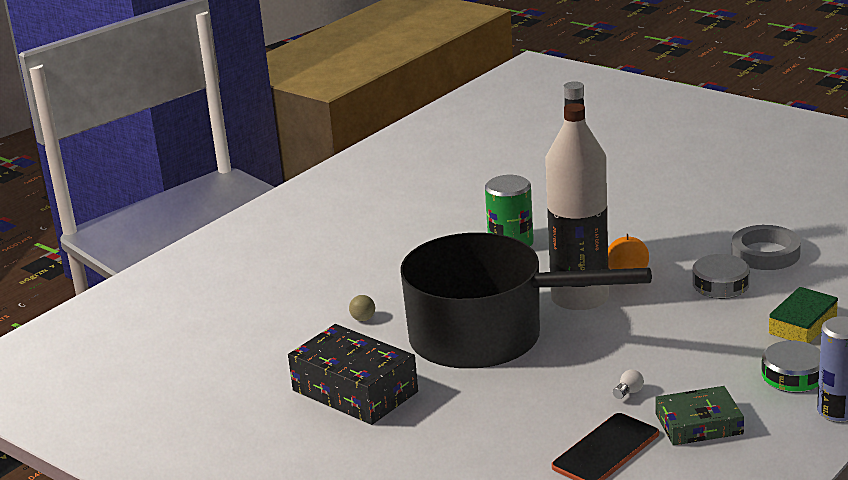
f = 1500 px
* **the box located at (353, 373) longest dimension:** 0.6 feet
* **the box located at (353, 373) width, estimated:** 0.4 feet
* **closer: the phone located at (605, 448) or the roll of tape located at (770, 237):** The phone
